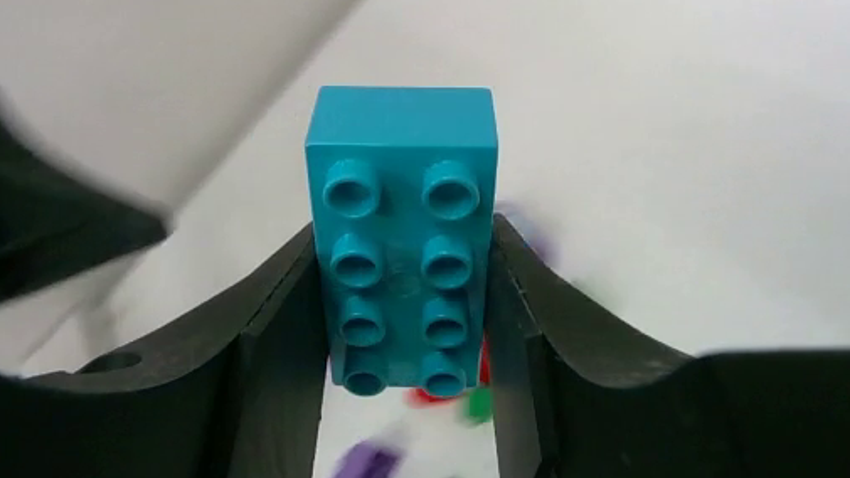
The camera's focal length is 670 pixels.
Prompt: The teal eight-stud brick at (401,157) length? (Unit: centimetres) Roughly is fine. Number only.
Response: 6

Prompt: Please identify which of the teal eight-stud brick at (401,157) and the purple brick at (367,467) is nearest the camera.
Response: teal eight-stud brick

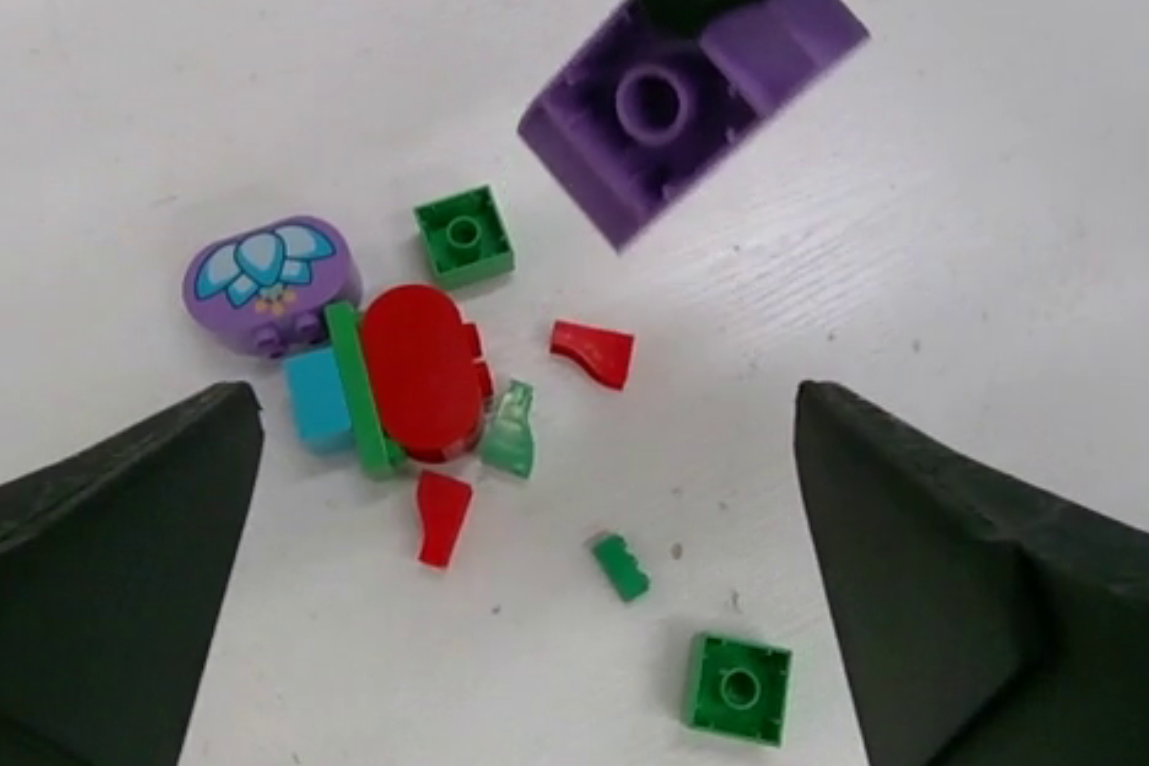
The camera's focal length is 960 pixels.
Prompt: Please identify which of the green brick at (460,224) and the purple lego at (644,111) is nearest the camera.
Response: purple lego

